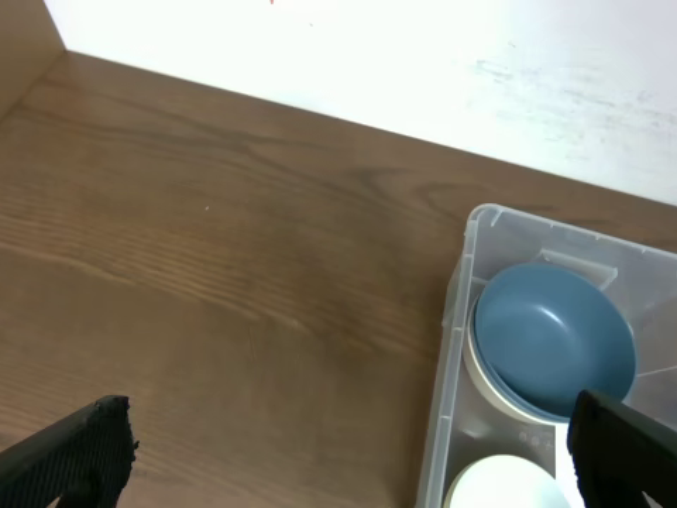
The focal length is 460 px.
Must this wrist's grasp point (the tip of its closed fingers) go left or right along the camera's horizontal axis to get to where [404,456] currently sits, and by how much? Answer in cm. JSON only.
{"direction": "right", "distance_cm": 7.0}

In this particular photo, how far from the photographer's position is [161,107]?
695mm

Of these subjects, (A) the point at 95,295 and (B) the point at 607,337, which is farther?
(A) the point at 95,295

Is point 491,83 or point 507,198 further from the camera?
point 507,198

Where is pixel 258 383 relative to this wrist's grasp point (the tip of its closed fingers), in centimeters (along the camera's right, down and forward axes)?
(-8.7, 10.8, 40.9)

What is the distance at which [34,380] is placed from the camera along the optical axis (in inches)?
18.91

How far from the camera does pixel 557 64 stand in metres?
0.556

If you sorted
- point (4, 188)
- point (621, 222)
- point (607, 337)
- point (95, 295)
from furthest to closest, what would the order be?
point (621, 222)
point (4, 188)
point (95, 295)
point (607, 337)

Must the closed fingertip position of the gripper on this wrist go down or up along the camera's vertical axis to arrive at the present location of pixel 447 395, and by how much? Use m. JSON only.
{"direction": "down", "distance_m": 0.088}

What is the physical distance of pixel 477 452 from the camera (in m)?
0.486

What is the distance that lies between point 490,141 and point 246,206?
0.373 meters

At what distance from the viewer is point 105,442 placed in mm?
89

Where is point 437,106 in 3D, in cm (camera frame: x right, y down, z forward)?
(14.3, -21.2, 65.5)

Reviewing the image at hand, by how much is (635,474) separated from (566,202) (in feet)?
2.270

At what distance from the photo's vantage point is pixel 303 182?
0.651m

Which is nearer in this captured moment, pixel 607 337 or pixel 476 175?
pixel 607 337

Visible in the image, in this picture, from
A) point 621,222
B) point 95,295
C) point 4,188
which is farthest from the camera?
point 621,222

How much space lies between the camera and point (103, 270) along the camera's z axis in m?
0.553

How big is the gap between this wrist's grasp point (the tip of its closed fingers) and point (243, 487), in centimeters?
41.7

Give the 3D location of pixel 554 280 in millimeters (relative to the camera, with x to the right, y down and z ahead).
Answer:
(239, 29, 503)

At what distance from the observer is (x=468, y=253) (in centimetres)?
45.4

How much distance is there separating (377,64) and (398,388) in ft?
1.389

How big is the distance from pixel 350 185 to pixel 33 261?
414 millimetres

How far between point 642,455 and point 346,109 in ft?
2.242

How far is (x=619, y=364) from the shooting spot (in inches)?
18.26

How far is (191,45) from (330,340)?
1.565 feet

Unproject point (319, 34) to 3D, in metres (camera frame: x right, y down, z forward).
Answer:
(-0.025, -0.290, 0.603)
